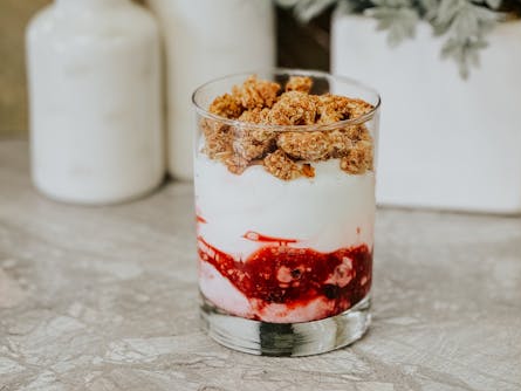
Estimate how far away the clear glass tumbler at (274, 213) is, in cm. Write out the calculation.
Endpoints: (281, 70), (281, 357)
Physical span ≈ 12.5 cm
Span in the image = 357 - 70 = 287 px
Focal length ≈ 1490 px
Distance from the camera = focal length × physical span / span in the image = 1490 × 12.5 / 287 = 64.9 cm
